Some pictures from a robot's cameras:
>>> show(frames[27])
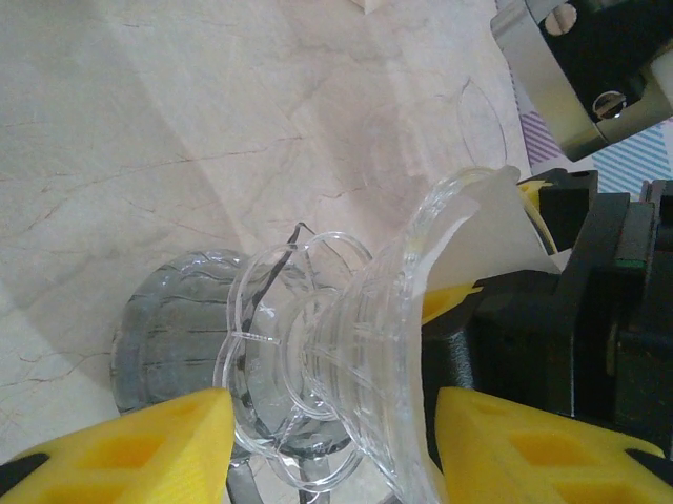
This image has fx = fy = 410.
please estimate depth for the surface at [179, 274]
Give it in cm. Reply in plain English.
Its depth is about 21.4 cm.
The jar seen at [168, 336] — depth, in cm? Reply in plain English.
Approximately 17.9 cm.
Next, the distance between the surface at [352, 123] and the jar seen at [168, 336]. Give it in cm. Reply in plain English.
About 24.8 cm apart.
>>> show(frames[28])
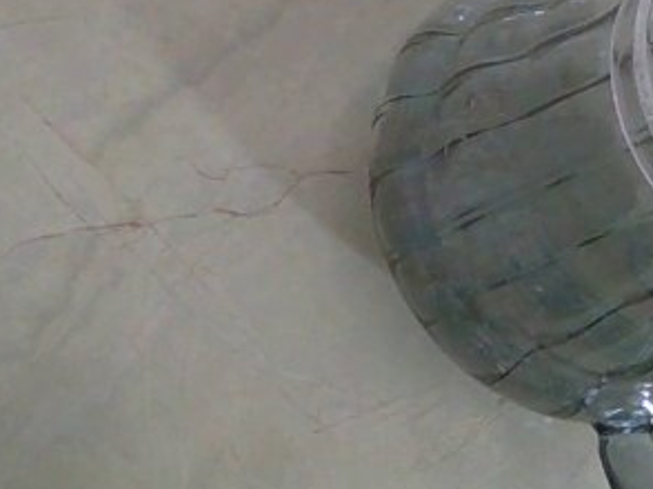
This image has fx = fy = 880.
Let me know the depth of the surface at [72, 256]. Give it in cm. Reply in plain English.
Depth: 18.9 cm.
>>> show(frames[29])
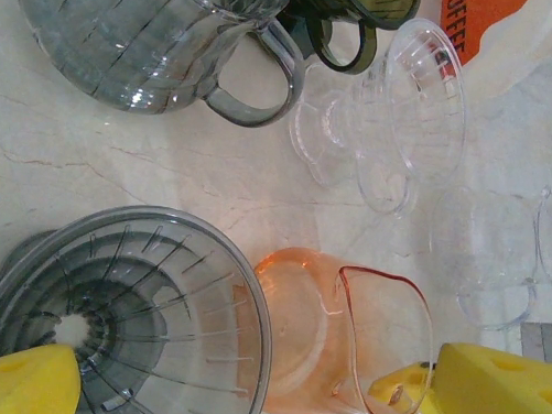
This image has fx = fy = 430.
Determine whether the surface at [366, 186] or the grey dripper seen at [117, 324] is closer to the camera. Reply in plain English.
The grey dripper seen at [117, 324] is closer.
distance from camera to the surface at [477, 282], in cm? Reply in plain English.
Approximately 48.5 cm.
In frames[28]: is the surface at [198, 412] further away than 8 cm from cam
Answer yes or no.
Yes.
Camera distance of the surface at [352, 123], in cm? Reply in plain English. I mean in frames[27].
I'd say 35.6 cm.
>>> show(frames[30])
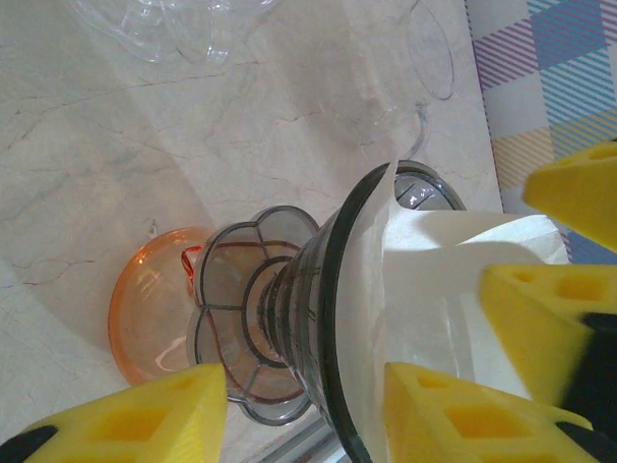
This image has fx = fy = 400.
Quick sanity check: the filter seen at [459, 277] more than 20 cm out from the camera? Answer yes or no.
No.
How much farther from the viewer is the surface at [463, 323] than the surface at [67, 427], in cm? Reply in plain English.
About 6.1 cm further away.
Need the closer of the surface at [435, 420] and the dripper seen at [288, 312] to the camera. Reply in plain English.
Looks like the surface at [435, 420].
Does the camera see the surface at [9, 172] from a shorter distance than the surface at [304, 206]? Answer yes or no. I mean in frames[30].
Yes.
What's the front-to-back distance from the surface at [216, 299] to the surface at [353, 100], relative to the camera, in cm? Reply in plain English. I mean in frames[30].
It's 23.9 cm farther away.
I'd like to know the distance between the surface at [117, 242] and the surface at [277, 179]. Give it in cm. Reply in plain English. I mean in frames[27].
Somewhere around 11.6 cm.
